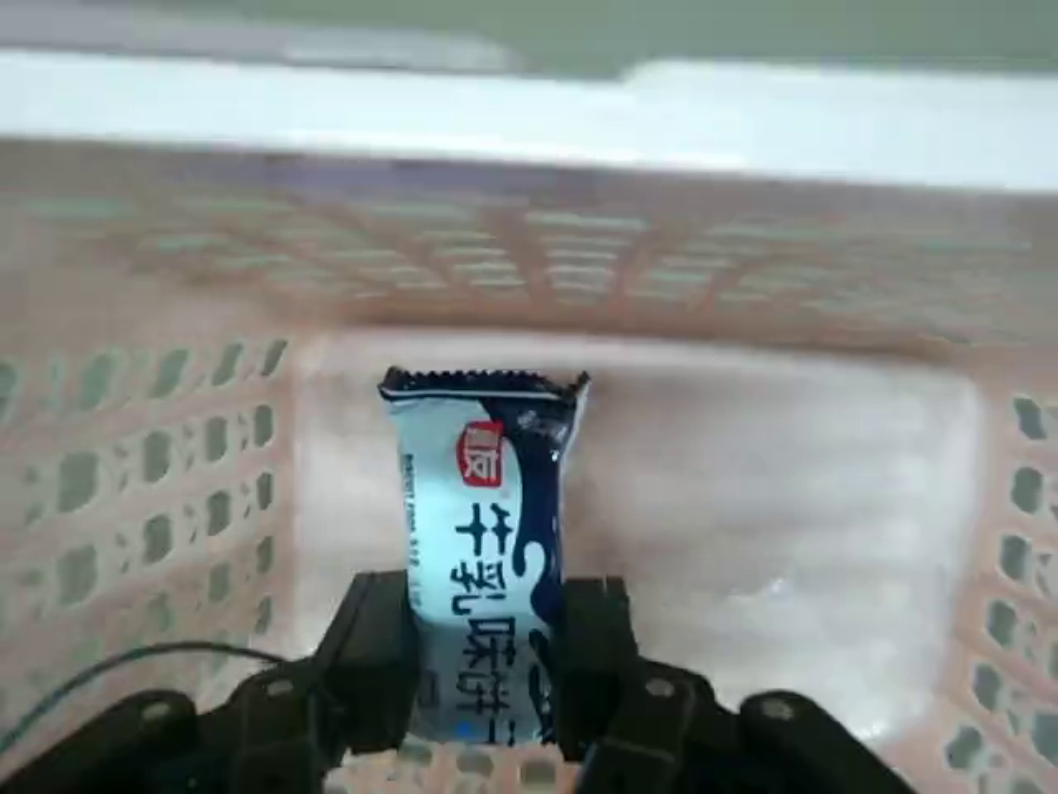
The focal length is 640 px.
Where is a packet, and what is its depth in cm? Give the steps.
Position in the image: (486, 437)
Edge pixels: (467, 741), (484, 373)
Apparent size = sqrt((484 - 467)^2 + (741 - 373)^2) = 368 px
Actual size ≈ 7.3 cm
Depth = focal length * actual size / apparent size = 640 * 7.3 / 368 = 12.7 cm
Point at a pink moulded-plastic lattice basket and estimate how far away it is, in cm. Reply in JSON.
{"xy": [177, 422], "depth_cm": 16.6}
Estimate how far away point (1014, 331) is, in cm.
16.1
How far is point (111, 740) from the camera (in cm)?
8.5
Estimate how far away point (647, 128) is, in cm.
5.4
